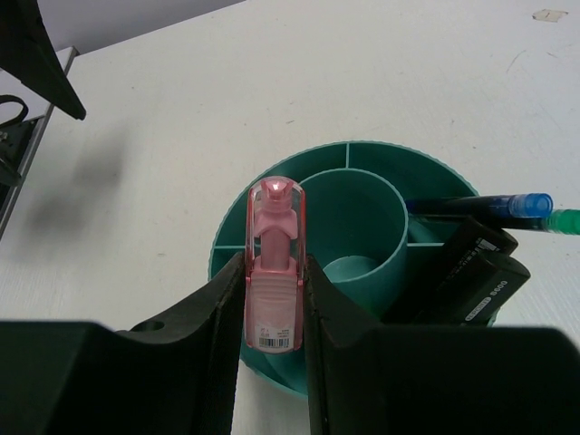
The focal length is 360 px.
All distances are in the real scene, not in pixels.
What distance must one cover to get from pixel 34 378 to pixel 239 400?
236mm

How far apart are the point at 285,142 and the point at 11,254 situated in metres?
0.318

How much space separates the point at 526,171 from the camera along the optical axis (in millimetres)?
288

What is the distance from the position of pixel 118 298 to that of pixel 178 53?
0.388 m

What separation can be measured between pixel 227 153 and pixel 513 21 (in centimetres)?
35.2

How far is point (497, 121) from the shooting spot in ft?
1.057

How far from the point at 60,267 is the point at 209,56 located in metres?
0.341

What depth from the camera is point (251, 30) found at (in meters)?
0.518

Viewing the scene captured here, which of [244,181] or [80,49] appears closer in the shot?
[244,181]

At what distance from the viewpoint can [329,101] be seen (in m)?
0.391

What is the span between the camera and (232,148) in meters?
0.386

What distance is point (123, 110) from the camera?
1.579 ft

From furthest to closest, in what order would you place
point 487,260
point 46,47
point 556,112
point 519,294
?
1. point 556,112
2. point 46,47
3. point 519,294
4. point 487,260

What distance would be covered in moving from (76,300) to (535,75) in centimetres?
48.6

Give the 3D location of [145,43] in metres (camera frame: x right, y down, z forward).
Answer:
(-0.237, -0.293, 0.576)

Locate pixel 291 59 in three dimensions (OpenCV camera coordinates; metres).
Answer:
(0.001, -0.209, 0.452)

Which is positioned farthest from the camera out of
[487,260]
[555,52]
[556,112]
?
[555,52]

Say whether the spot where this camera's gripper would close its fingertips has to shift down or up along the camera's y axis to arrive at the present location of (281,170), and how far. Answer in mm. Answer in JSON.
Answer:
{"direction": "up", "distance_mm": 50}

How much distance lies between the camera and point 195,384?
0.075 metres

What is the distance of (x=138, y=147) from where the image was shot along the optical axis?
42.7 centimetres

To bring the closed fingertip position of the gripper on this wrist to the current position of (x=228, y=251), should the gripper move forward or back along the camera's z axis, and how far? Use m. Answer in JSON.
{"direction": "forward", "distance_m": 0.057}

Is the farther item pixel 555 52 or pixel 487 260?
pixel 555 52

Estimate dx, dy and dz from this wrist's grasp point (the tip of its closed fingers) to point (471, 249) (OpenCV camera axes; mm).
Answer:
(84, -5, 2)

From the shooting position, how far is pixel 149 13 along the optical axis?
0.603m

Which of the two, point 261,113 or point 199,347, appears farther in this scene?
point 261,113

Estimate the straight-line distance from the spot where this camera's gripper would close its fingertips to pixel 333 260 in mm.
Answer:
111

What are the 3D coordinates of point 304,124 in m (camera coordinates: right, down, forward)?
(0.015, -0.105, 0.379)
